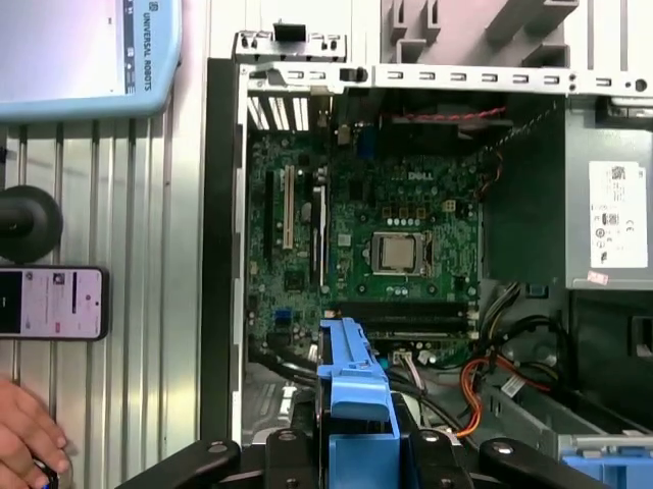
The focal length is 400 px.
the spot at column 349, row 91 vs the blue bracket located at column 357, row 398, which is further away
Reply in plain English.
Of the spot at column 349, row 91 and the blue bracket located at column 357, row 398, the one with the larger depth is the spot at column 349, row 91.
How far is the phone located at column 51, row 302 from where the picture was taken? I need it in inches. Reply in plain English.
Along the camera's viewing axis, the phone located at column 51, row 302 is 16.6 in out.
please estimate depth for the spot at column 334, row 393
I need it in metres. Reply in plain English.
The distance from the camera to the spot at column 334, row 393 is 0.124 m.
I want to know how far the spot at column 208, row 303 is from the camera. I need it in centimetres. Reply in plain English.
The distance between the lens and the spot at column 208, row 303 is 26.8 cm.
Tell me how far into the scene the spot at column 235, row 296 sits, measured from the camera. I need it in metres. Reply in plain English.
In this image, the depth of the spot at column 235, row 296 is roughly 0.274 m.
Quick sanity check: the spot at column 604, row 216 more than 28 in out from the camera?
No.
